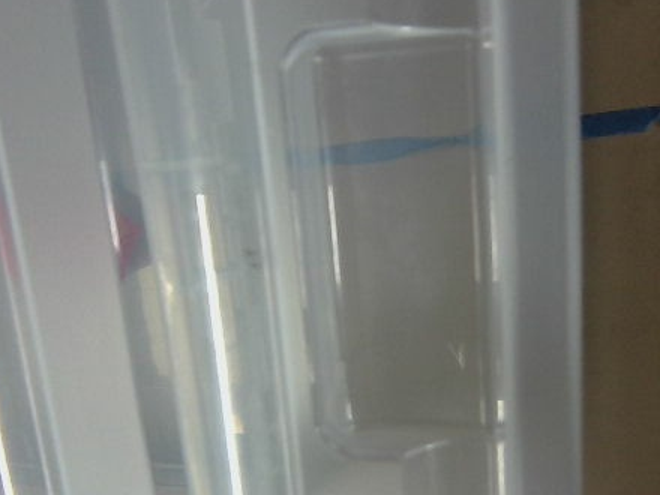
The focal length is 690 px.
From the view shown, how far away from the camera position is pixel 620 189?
0.290 m

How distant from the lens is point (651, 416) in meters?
0.305

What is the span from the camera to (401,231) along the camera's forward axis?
30.7cm

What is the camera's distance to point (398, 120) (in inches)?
11.75

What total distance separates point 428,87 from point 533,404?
0.138 m

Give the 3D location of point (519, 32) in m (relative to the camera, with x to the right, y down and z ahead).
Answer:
(0.075, -0.085, 0.272)

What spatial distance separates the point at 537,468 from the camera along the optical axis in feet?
0.846

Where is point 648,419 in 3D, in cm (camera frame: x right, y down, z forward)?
(14.6, 7.9, 30.6)

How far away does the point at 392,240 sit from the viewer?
308mm

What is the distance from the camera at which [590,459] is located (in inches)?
12.48

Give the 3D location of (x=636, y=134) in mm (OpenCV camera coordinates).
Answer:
(128, -48, 284)

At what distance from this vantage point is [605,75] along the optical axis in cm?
28.3

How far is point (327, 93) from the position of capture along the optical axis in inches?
11.94
